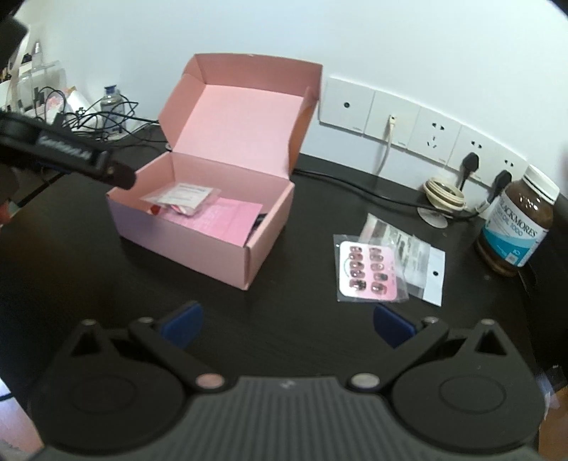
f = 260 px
Based on this photo, what's the distance between the surface at (418, 263) and the surface at (370, 294)? Roughly is fine. Answer in a sentence. The surface at (418, 263) and the surface at (370, 294) are 4 in apart.
How far is the surface at (371, 353) from me, looking through this camera? Roughly is fine. Answer in a sentence. From the viewpoint of this photo, the surface at (371, 353) is 8 in away.
Check which of the surface at (438, 176) and the surface at (207, 370) is farther from the camera. Answer in a sentence. From the camera's viewpoint, the farther of the surface at (438, 176) and the surface at (207, 370) is the surface at (438, 176).
